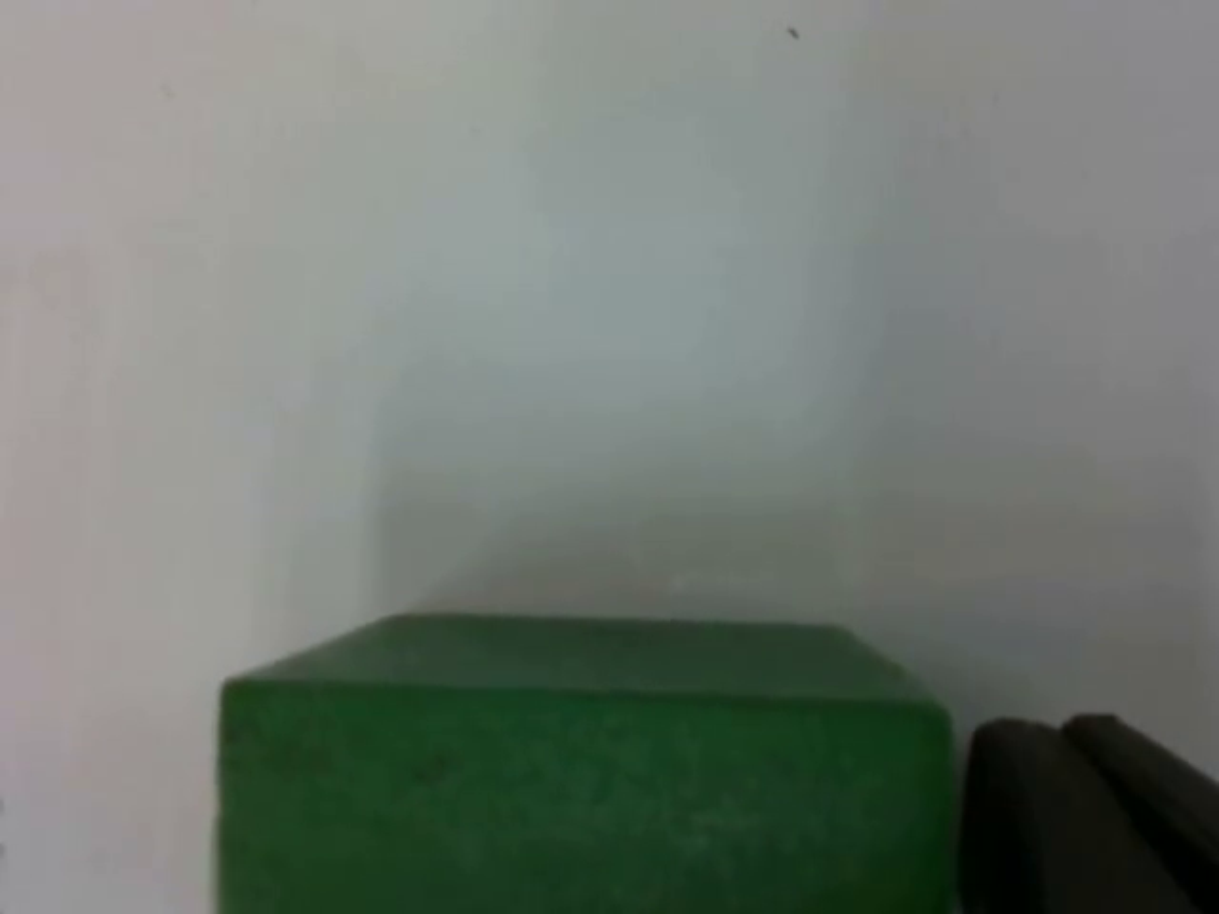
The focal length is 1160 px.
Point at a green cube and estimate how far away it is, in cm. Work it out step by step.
Pixel: (425, 762)
Opposite edges: (219, 764), (953, 764)
Apparent span = 953 − 219 = 734 px
True span ≈ 5.4 cm
Distance from the camera = focal length × true span ÷ apparent span = 1160 × 5.4 ÷ 734 = 8.5 cm
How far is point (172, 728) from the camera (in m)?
0.140
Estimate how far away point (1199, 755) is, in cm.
13.2
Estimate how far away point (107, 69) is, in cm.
14.5
